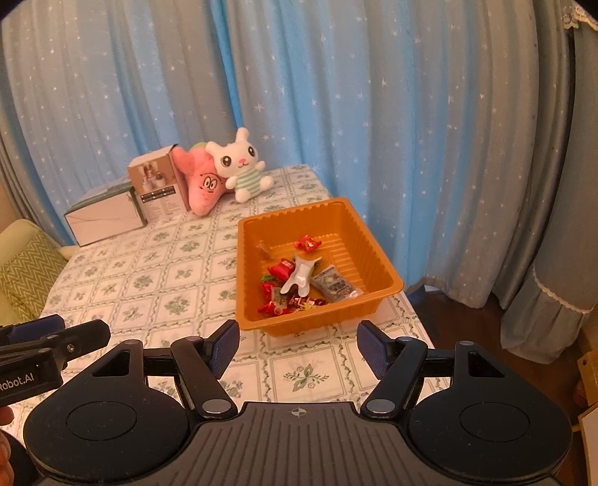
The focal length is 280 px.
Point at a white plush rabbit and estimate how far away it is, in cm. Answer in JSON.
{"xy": [235, 161], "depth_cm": 66.1}
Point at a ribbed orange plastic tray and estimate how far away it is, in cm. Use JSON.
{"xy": [350, 247], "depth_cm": 48.9}
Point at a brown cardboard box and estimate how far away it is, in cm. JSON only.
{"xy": [160, 186], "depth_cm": 67.8}
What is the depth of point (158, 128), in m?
0.845
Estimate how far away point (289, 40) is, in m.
0.651
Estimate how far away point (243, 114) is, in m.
0.776
